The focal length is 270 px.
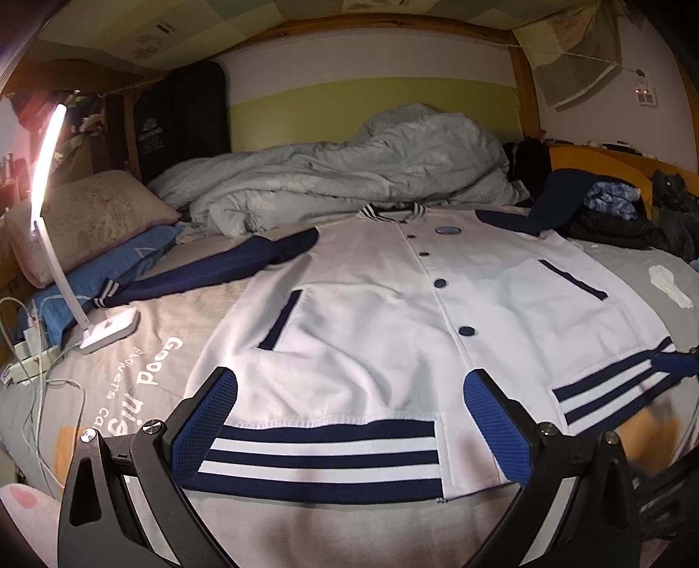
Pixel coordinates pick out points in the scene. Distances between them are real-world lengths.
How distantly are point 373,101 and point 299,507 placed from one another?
50.16 inches

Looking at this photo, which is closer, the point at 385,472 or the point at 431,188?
the point at 385,472

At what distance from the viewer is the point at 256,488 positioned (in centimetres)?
13.7

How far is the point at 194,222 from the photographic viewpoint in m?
0.842

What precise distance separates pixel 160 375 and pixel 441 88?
54.77 inches

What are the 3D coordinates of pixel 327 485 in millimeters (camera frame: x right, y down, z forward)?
(-13, 123, 138)

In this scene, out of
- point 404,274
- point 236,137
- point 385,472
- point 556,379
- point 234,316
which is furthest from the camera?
point 236,137

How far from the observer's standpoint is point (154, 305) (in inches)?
16.10

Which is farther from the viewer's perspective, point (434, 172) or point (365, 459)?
point (434, 172)

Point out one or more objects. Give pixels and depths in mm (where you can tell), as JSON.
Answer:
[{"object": "small white cloth", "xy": [669, 286]}, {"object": "grey printed bedsheet", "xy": [144, 350], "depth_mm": 286}, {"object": "rumpled pale grey duvet", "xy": [350, 188], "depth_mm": 738}, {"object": "lit white desk lamp", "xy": [60, 272]}]

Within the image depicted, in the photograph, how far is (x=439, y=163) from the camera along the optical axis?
711mm

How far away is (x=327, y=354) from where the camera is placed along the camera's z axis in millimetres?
232

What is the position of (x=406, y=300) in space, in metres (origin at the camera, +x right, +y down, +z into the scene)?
(0.072, 0.010, 0.326)

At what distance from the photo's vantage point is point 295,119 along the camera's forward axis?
97.0cm

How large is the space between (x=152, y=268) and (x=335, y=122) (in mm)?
914

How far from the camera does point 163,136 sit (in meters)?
0.858

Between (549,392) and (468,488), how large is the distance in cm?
10.1

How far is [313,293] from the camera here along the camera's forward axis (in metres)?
0.376
